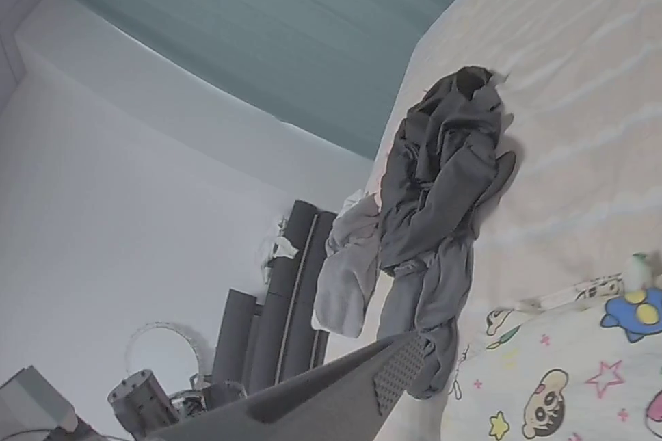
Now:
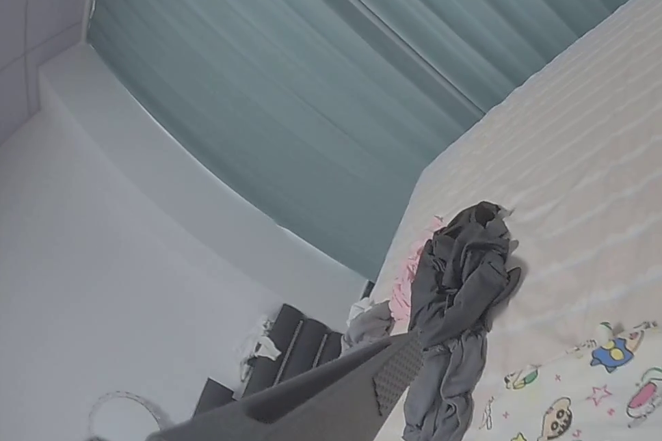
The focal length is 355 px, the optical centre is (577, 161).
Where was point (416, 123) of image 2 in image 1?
out of view
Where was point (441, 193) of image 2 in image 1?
[432, 65]
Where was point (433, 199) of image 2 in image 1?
[424, 73]
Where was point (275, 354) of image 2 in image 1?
[293, 252]
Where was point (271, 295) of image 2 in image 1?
[283, 193]
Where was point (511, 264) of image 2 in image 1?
[503, 147]
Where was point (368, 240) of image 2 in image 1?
[371, 122]
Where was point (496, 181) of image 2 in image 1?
[489, 42]
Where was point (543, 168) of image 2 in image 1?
[548, 19]
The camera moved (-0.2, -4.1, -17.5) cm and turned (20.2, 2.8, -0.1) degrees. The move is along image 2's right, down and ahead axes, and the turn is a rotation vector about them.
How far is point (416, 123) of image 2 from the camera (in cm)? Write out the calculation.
In image 1: out of view, so can't triangulate
Depth: about 169.9 cm
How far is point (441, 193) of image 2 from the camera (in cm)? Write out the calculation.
In image 1: (432, 65)
Lens distortion: too large to triangulate
Depth: about 116.1 cm
